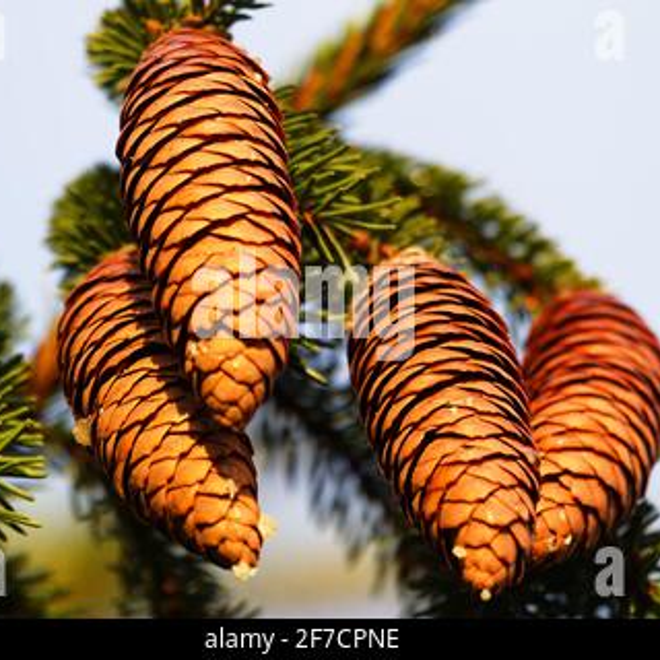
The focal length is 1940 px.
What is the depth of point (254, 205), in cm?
48.3
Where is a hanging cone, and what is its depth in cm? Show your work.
Pixel: (213, 215)
Edge pixels: (184, 29), (242, 425)
Span in the image = √((242 − 184)² + (425 − 29)²) = 400 px
Real span ≈ 10.0 cm
Distance from the camera = focal length × real span ÷ span in the image = 1940 × 10.0 ÷ 400 = 48.5 cm
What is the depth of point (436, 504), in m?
0.475
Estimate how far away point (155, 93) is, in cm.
50.9
